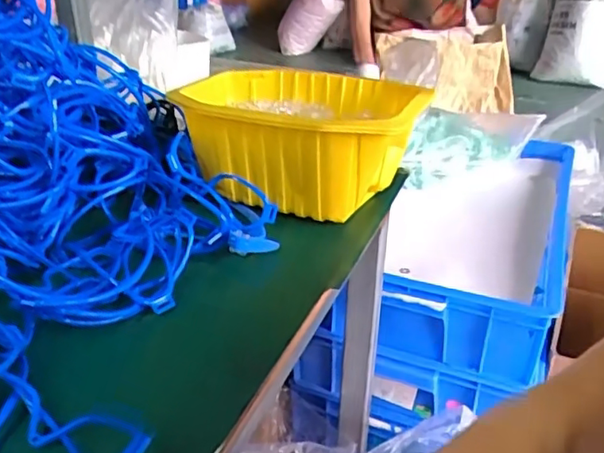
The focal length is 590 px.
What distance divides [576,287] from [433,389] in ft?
1.98

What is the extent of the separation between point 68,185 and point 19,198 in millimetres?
43

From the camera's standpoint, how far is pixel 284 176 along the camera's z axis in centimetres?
57.4

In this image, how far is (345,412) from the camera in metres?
0.90

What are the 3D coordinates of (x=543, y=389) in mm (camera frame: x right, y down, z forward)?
(110, 74, 268)

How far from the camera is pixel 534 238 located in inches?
50.30

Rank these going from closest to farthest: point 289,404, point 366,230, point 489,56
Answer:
1. point 366,230
2. point 289,404
3. point 489,56

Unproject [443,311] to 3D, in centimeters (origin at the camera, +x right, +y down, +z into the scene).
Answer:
(19.8, 12.0, 82.6)

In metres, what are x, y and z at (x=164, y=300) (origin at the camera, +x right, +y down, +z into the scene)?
(-0.112, 0.061, 0.479)

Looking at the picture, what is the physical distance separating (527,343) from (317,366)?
35.6 cm

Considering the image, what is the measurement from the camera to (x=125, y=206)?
2.110 ft

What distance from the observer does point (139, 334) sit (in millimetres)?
498

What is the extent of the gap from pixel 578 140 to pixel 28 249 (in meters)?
1.96

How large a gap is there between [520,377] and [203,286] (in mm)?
533

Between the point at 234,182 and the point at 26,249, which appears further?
the point at 234,182

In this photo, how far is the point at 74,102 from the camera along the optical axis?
583 millimetres

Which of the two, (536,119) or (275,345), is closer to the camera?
(275,345)

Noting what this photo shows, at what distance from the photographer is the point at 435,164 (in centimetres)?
116.2

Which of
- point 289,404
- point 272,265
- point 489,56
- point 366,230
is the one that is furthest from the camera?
point 489,56

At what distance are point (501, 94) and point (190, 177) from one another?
4.745 feet

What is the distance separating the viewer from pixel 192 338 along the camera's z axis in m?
0.52

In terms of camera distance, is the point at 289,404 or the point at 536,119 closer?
the point at 289,404

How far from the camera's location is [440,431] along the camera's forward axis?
823 millimetres
